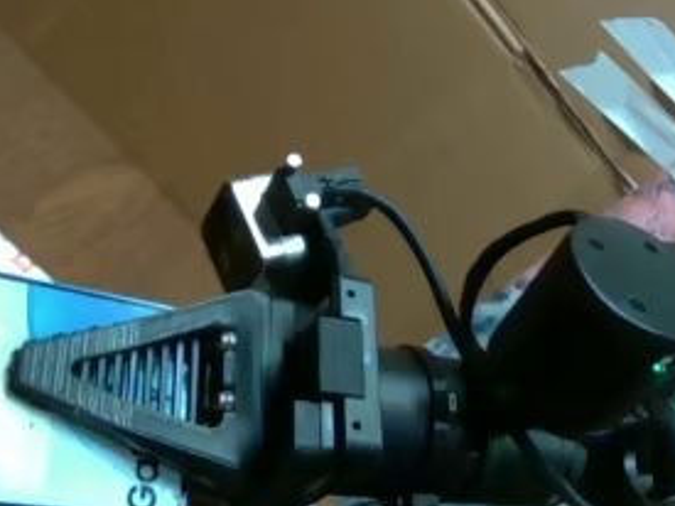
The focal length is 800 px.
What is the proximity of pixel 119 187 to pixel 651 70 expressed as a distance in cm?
62.7

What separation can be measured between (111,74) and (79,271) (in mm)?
311

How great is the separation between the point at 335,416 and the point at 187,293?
67.5cm

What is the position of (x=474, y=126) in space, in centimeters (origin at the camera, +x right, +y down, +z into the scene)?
(16.5, -15.0, 95.3)

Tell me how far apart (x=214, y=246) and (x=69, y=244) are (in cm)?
49.8

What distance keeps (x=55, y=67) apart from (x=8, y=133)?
0.598ft

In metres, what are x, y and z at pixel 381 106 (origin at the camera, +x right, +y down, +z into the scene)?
(0.054, -0.172, 0.956)

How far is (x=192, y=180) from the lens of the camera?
1.006 metres

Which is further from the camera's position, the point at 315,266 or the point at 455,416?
the point at 315,266

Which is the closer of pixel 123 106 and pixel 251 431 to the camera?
pixel 251 431

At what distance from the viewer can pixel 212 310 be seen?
26.6 centimetres

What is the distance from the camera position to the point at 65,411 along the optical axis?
24.4cm

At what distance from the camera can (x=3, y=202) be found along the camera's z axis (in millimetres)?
740

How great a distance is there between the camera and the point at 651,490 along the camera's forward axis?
30.8 centimetres

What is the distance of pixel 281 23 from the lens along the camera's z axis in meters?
0.934

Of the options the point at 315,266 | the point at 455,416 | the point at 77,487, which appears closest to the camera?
the point at 77,487

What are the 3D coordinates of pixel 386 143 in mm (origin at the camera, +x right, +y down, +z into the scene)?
(61, -130, 970)

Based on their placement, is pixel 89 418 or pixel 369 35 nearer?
pixel 89 418

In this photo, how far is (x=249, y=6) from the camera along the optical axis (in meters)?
0.931

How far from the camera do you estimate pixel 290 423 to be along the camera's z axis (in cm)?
23.6

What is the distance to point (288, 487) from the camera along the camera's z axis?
0.822ft

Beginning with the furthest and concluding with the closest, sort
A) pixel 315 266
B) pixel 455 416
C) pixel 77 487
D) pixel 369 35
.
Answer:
pixel 369 35 → pixel 315 266 → pixel 455 416 → pixel 77 487

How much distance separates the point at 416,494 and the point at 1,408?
0.461 feet
